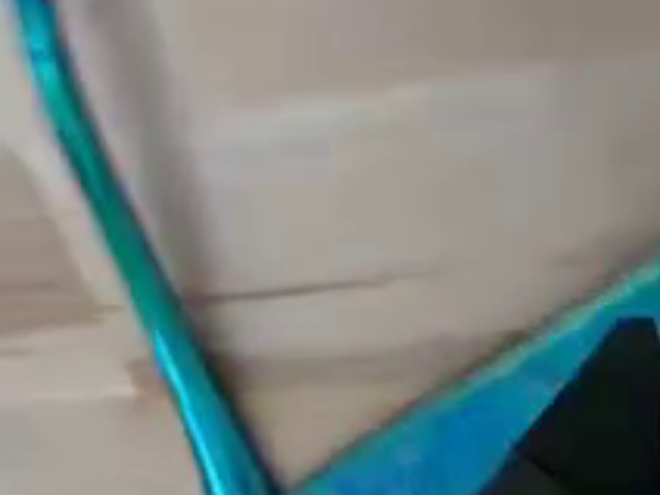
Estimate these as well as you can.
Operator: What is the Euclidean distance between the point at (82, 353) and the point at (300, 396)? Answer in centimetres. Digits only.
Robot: 3.4
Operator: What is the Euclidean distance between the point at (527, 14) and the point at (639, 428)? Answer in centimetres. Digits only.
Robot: 5.1
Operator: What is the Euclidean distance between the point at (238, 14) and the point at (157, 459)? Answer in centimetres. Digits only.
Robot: 7.6
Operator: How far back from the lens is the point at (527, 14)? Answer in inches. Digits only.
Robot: 4.2
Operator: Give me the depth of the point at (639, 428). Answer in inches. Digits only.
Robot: 2.9
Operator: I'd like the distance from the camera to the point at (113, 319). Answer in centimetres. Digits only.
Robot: 15.4
